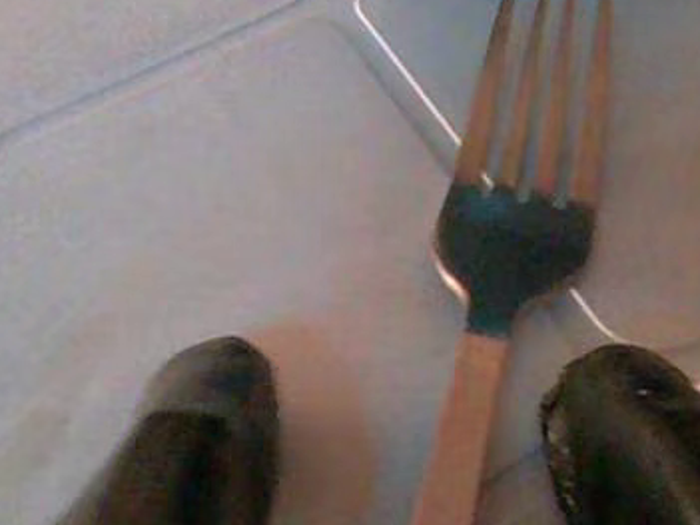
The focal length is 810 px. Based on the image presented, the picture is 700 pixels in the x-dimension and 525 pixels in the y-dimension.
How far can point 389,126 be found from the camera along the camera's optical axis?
0.437ft

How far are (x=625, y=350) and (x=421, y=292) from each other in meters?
0.031

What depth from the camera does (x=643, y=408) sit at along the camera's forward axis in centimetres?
7.8

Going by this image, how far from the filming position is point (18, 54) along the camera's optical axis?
155 mm

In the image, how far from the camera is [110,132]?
14.2cm

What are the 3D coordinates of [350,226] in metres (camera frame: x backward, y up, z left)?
(-0.123, 0.005, 0.000)

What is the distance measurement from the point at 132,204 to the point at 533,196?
0.207ft

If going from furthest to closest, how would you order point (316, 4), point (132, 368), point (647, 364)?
point (316, 4) → point (132, 368) → point (647, 364)

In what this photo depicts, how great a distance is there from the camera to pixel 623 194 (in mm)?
119

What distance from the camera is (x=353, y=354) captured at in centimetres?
11.0

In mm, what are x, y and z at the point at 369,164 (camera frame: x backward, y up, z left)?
(-130, 15, -3)

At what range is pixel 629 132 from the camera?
4.90 inches

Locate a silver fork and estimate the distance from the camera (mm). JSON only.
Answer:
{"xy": [489, 396], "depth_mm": 102}

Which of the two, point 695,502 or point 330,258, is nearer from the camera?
point 695,502

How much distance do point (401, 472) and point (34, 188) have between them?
7.9 centimetres

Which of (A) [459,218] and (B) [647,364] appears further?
(A) [459,218]

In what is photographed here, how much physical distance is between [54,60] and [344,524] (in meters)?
0.104

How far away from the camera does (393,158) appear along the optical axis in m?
0.129
